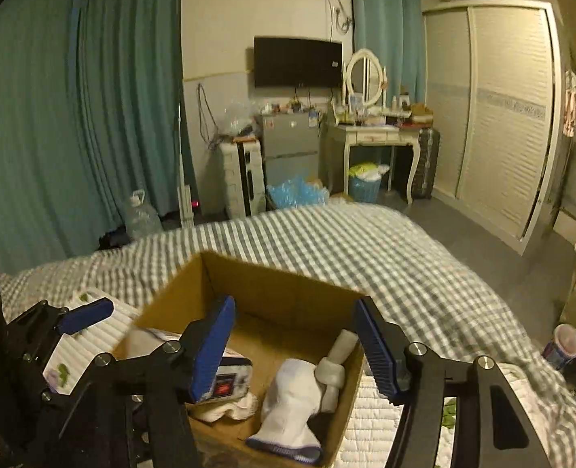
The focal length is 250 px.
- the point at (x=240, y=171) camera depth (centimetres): 160.7
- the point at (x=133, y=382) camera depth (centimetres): 5.7
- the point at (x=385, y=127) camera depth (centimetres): 173.6
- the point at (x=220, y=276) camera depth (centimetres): 31.1
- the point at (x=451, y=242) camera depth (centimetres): 155.9
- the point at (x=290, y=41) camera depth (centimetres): 150.8
